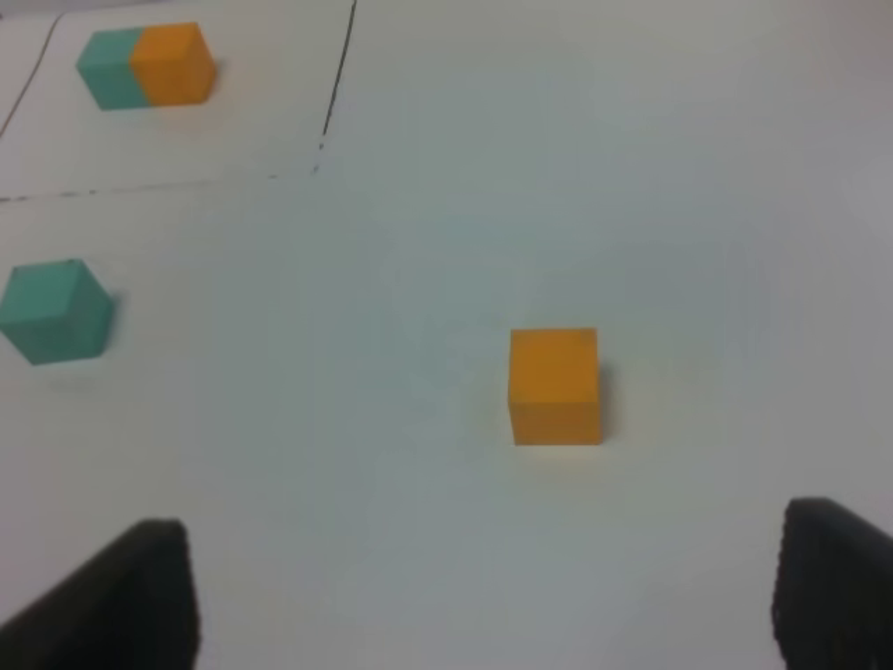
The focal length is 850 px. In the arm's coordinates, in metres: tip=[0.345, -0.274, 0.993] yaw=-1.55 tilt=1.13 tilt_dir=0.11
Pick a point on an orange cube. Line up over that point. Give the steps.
Orange cube: pixel (553, 366)
Where the gripper would land: below the image
Offset right in the image ≈ 0.020 m
Offset up in the image ≈ 0.189 m
Image right, in the arm's axes = (cos(yaw), sin(yaw)) = (cos(-1.55), sin(-1.55)) = (0.021, -1.000)
Image up, in the arm's axes = (-sin(yaw), cos(yaw)) = (1.000, 0.021)
Move = offset right · image right + offset up · image up = 0.020 · (0.021, -1.000) + 0.189 · (1.000, 0.021) = (0.189, -0.016) m
Goal = tip + move = (0.345, -0.274) + (0.189, -0.016) = (0.534, -0.290) m
Length of the move = √(0.189² + (-0.016)²) = 0.190 m
Already lined up (within 0.02 m)? 0.190 ≥ 0.02, so no
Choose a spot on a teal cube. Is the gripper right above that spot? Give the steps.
Teal cube: pixel (57, 313)
Where the gripper would land: below the image
Offset right in the image ≈ -0.232 m
Offset up in the image ≈ 0.252 m
Image right, in the arm's axes = (cos(yaw), sin(yaw)) = (cos(-1.55), sin(-1.55)) = (0.021, -1.000)
Image up, in the arm's axes = (-sin(yaw), cos(yaw)) = (1.000, 0.021)
Move = offset right · image right + offset up · image up = -0.232 · (0.021, -1.000) + 0.252 · (1.000, 0.021) = (0.247, 0.237) m
Goal = tip + move = (0.345, -0.274) + (0.247, 0.237) = (0.592, -0.037) m
Length of the move = √(0.247² + 0.237²) = 0.342 m
Lined up (within 0.02 m)? 0.342 ≥ 0.02, so no
